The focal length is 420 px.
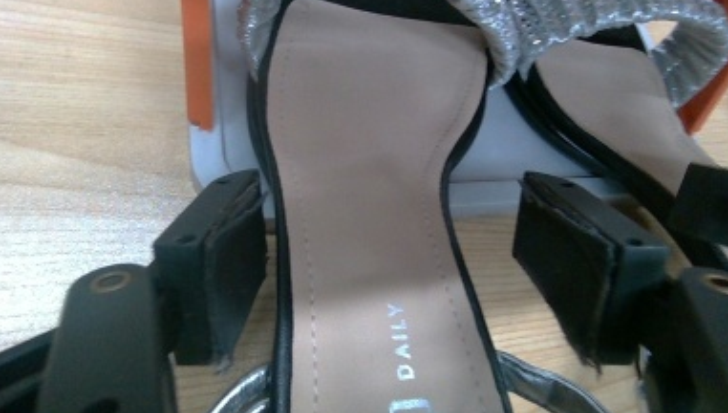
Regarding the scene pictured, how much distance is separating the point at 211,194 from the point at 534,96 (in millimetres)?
136

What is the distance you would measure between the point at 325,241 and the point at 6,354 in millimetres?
60

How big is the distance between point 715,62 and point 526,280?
0.132 meters

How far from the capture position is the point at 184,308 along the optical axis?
7.4 centimetres

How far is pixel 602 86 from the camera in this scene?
17.9 cm

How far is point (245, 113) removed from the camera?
13.3cm

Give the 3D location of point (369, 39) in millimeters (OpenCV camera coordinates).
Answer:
(2, -58, 143)

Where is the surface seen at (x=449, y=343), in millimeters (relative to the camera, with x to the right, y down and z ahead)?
(19, 30, 91)

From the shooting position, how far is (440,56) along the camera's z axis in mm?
149

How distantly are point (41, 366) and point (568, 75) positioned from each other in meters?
0.193

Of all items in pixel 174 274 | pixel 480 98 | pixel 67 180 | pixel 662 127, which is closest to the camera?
pixel 174 274

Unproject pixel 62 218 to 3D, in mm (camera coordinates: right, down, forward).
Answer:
(-84, 3, 115)

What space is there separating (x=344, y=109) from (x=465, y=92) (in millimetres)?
46

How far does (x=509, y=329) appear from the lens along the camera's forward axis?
150 mm

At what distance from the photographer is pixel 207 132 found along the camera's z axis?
0.126 m

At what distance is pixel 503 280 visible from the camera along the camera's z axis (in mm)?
156

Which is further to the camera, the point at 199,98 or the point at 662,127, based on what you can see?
the point at 662,127

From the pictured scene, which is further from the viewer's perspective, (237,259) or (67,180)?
(67,180)

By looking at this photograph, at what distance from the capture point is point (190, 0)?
110 millimetres

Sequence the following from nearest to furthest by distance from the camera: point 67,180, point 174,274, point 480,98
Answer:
point 174,274
point 67,180
point 480,98

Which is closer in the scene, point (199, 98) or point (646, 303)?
point (646, 303)

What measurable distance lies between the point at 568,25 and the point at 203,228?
14.9 centimetres

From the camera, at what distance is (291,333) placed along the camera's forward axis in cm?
8.6
